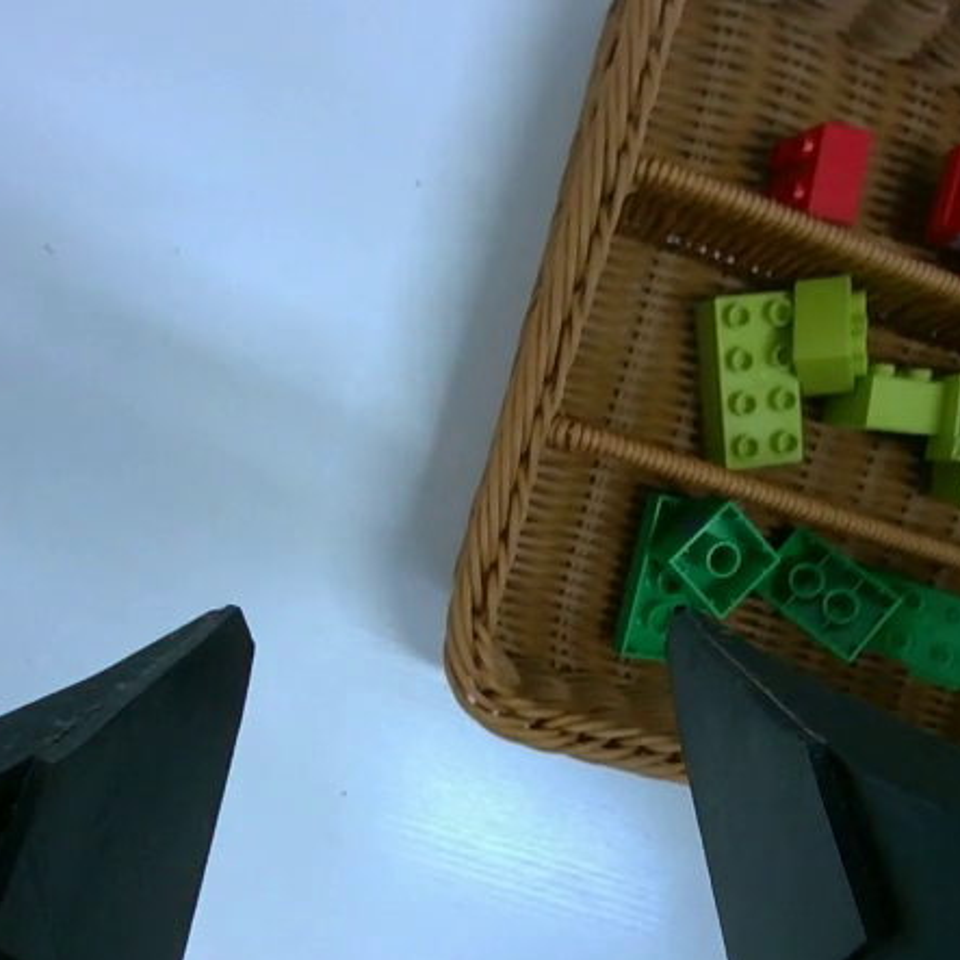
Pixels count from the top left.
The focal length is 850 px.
Input: Fingertips to the brown wicker tray at (666, 226): how far?
(A) 341 millimeters (B) 211 millimeters
Output: B
